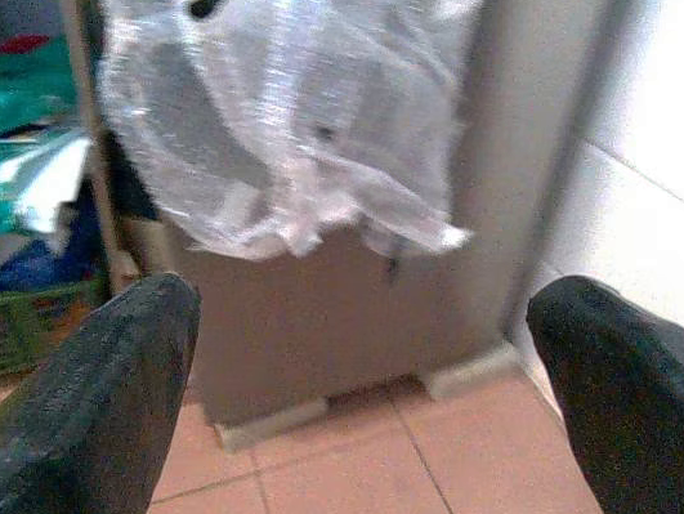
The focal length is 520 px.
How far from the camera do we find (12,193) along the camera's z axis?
67.0 centimetres

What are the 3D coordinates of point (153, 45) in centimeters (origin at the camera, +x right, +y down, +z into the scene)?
(-16.7, -18.7, 45.2)

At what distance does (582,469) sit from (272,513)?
84.3cm

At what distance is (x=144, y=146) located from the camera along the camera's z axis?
51.0cm

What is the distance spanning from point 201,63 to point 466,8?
11.02 inches

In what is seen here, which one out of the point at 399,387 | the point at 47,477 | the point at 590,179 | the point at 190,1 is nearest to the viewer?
the point at 47,477

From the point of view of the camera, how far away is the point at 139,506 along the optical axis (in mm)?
75

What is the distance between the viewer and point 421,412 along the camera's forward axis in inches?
38.38

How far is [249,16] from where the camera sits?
432 mm

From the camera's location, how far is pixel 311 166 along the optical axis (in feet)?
1.692

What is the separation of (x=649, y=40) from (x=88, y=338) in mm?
828

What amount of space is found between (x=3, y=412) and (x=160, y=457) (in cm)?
3.0

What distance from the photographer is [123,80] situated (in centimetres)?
47.2

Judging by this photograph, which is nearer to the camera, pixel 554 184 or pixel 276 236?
pixel 276 236

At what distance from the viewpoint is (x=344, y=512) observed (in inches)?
32.88

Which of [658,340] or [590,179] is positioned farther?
[590,179]

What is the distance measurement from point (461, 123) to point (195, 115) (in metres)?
0.339

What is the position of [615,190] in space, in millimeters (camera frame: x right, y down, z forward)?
(411, -101, 793)

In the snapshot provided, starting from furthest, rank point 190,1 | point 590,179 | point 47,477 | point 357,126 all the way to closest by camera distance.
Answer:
point 590,179 > point 357,126 > point 190,1 > point 47,477

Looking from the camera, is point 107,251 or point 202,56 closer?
point 202,56

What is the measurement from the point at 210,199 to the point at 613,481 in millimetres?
510

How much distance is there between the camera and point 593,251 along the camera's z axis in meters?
0.847

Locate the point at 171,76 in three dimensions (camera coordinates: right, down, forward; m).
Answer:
(-0.157, -0.166, 0.471)
